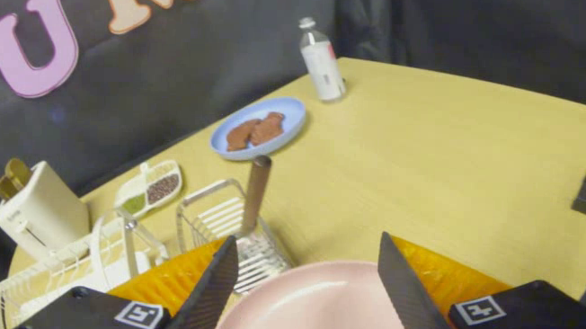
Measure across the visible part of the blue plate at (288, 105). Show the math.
True span: about 20.9 cm
Edge pixels: (211, 146), (305, 112)
Span in the image = sqrt((305 - 211)^2 + (146 - 112)^2) = 100 px
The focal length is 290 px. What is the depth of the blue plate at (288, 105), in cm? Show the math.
Depth = focal length * true span / span in the image = 290 * 20.9 / 100 = 60.6 cm
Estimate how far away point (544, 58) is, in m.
0.671
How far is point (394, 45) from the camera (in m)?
1.023
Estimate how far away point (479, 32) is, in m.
0.830
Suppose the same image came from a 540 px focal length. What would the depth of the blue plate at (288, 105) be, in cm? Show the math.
Depth = focal length * true span / span in the image = 540 * 20.9 / 100 = 112.9 cm
